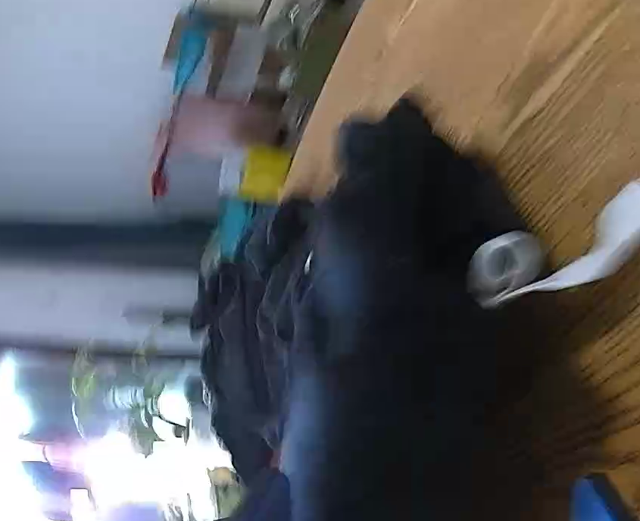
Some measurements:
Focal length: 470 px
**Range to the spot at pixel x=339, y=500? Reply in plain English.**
Around 0.150 metres.

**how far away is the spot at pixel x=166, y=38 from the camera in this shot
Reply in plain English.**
I'd estimate 2.368 metres.

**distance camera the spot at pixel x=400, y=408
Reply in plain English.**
0.159 metres, roughly.

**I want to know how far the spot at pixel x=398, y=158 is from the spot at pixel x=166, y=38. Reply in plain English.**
2.674 metres

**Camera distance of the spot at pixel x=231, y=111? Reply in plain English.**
Approximately 2.467 metres.

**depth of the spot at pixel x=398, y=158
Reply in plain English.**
Somewhere near 0.202 metres.

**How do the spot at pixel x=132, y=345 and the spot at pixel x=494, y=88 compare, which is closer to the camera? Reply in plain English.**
The spot at pixel x=494, y=88, I think.

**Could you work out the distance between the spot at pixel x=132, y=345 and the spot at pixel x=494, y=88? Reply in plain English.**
Straight line: 2.771 metres.

